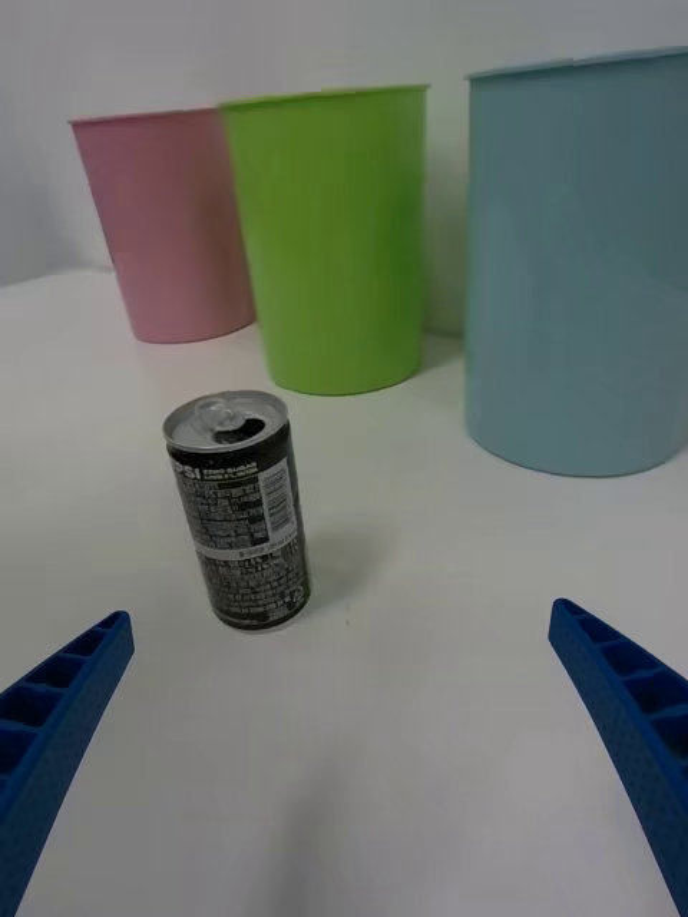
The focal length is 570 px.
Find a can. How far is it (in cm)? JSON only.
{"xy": [238, 513], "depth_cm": 23.1}
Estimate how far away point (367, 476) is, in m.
0.375
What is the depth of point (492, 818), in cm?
19.2
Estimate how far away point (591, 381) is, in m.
0.322
